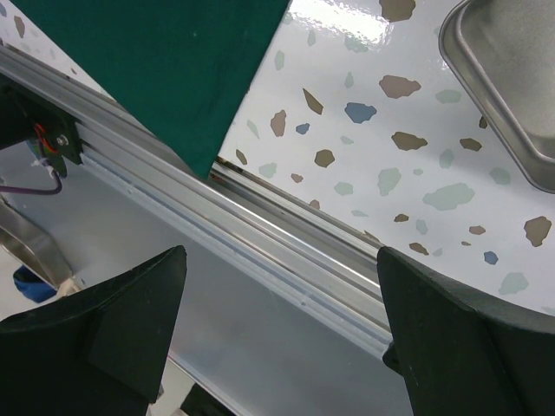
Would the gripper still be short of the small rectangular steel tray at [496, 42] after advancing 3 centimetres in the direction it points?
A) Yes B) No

A

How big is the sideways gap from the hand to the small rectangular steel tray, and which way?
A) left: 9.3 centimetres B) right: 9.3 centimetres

B

